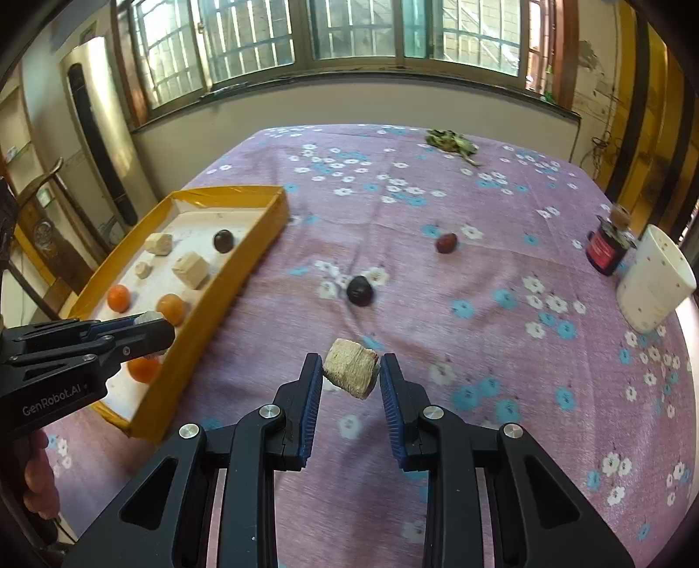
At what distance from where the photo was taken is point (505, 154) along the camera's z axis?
454 mm

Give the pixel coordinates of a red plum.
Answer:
[447, 243]

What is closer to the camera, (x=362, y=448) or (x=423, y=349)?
(x=362, y=448)

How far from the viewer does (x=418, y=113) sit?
993mm

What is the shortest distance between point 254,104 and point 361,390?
1494 mm

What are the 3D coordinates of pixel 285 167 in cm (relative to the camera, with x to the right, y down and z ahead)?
(-10.7, -21.7, 42.8)

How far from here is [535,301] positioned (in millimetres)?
221

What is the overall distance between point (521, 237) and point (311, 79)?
1216 millimetres

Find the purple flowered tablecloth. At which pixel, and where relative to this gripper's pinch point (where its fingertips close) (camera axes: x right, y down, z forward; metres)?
[437, 197], offset (0.124, -0.167, 0.212)

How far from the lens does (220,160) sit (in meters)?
0.51

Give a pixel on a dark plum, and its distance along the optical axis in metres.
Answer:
(359, 291), 0.226 metres

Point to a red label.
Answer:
(605, 251)

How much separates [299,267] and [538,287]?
25.2 cm

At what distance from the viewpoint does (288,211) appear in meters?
0.32

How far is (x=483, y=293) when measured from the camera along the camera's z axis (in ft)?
0.76

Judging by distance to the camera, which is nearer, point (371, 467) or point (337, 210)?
point (371, 467)

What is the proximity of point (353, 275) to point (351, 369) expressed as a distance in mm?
157

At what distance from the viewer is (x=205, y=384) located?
0.19 meters

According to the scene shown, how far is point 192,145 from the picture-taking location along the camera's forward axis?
130.8cm

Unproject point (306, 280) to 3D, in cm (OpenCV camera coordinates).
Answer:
(-3.8, -1.0, 24.6)

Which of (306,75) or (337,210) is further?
(306,75)

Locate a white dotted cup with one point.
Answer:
(655, 280)
